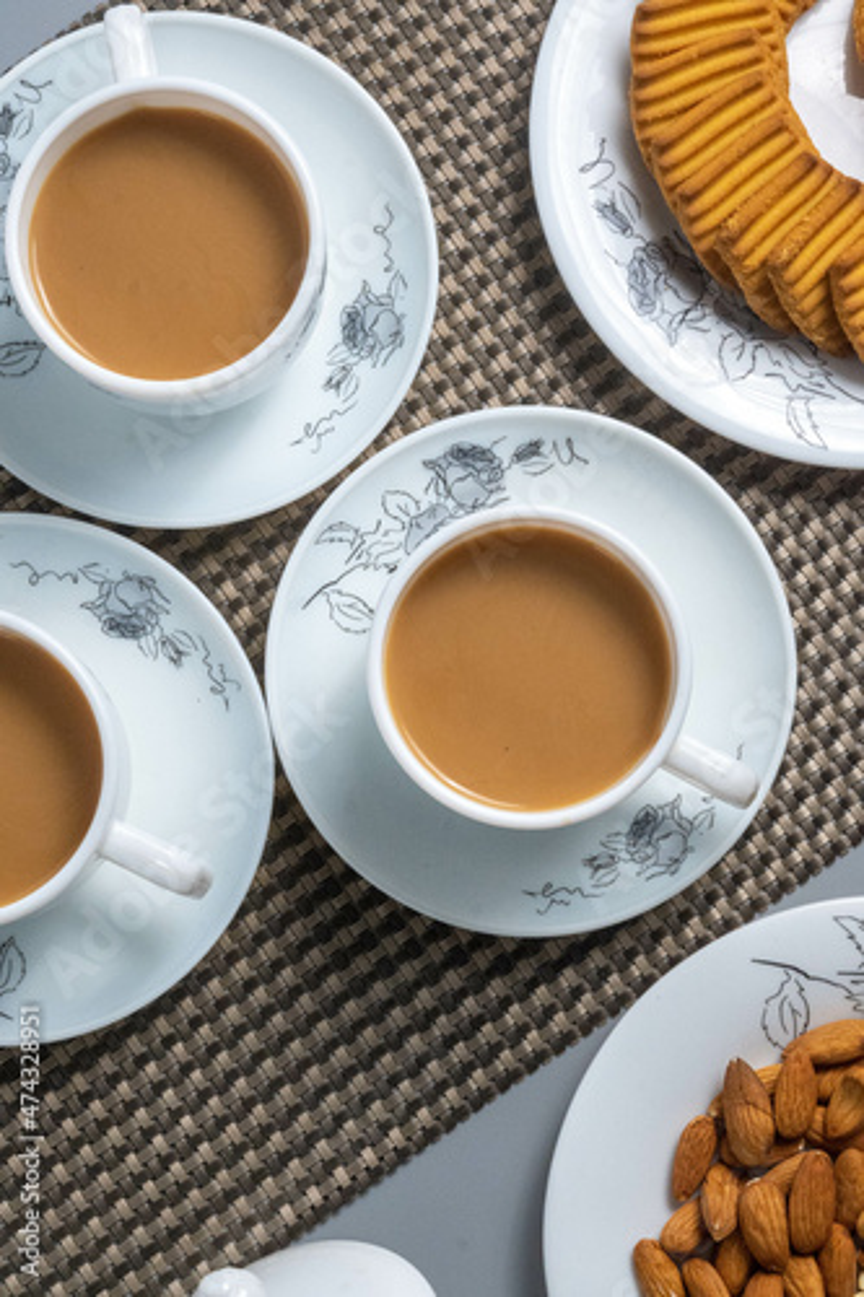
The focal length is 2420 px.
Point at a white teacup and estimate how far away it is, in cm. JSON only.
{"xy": [673, 719], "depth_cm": 57.7}
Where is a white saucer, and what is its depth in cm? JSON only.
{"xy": [361, 756], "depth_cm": 61.3}
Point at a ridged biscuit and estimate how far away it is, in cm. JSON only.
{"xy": [738, 182], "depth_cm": 61.5}
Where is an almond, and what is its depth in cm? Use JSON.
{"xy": [748, 1114], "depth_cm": 61.7}
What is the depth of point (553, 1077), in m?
0.64
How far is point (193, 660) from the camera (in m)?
0.61
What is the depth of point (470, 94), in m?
0.65
